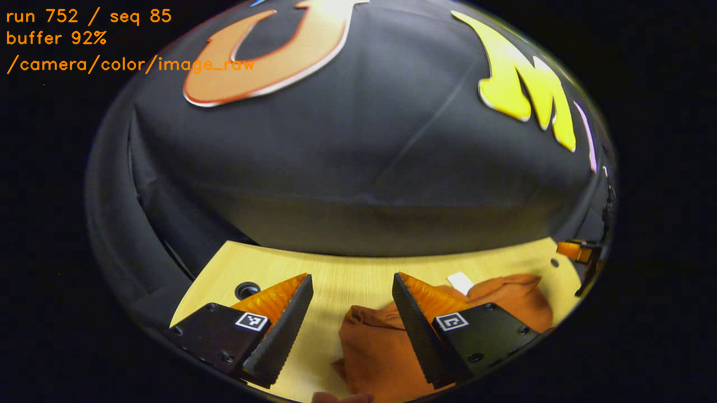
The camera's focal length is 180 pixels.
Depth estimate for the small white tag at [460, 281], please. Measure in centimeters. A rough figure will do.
31
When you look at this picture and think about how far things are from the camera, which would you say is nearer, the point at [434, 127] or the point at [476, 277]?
point at [434, 127]
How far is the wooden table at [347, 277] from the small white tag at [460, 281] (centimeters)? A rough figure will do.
24
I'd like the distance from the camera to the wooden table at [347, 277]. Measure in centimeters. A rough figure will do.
34
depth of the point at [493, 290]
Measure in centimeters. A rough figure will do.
26
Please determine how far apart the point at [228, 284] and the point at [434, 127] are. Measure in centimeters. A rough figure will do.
50
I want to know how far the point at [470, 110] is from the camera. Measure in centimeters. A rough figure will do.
19
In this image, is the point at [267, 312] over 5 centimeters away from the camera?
Yes.
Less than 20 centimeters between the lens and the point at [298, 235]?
No.
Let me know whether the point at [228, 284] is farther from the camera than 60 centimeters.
No.
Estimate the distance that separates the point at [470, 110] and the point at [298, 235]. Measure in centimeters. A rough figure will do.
38
